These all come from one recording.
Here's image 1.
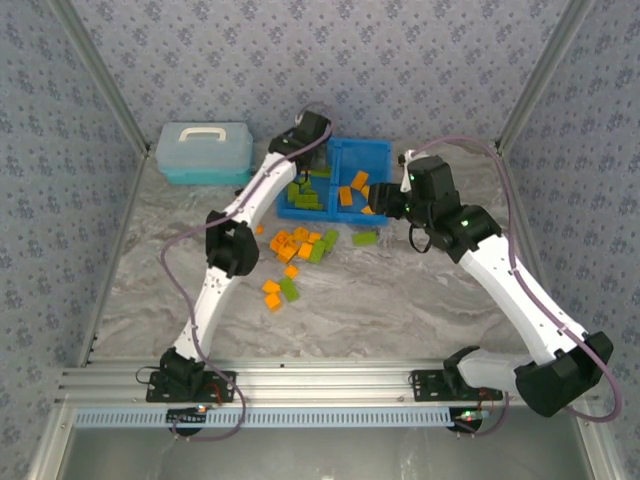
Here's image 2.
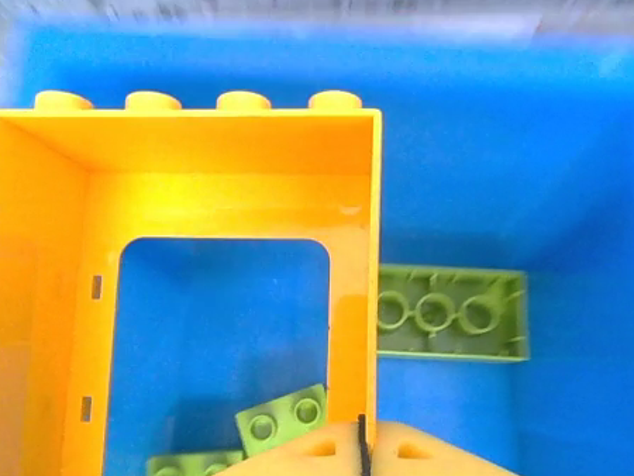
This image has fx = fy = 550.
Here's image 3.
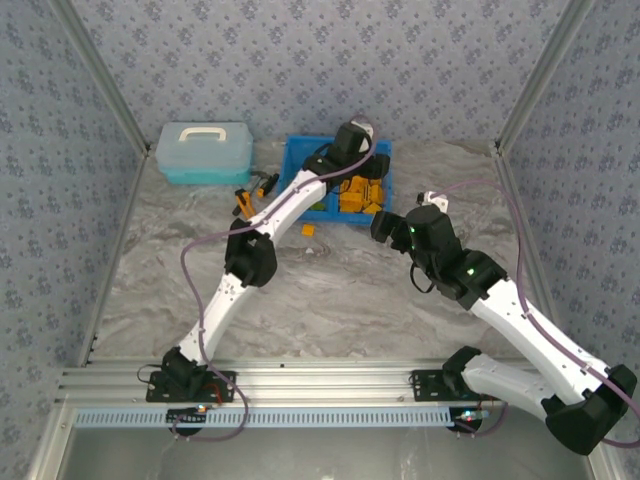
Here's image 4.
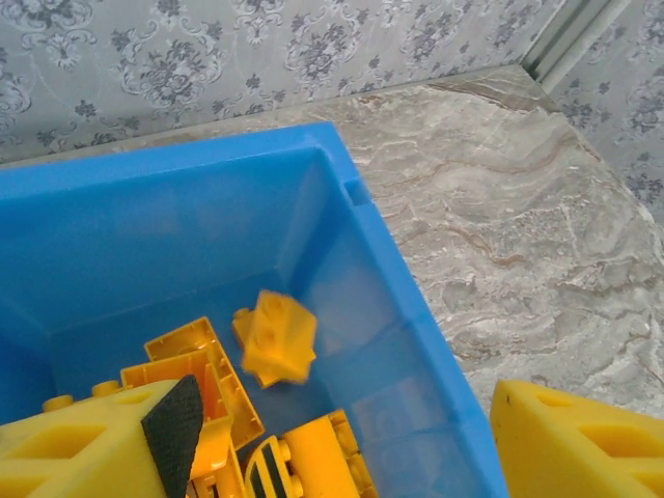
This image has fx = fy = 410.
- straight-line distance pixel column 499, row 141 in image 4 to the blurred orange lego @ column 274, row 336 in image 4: 29.0 cm
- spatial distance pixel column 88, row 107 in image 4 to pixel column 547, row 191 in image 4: 36.5 cm
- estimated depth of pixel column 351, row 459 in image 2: 7.5 cm
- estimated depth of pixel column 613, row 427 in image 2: 12.7 cm
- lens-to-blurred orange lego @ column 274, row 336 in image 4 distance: 20.5 cm
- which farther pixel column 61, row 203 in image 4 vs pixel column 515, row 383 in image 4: pixel column 61, row 203 in image 4
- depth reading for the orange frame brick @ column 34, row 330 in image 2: 11.1 cm
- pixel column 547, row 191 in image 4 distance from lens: 36.3 cm
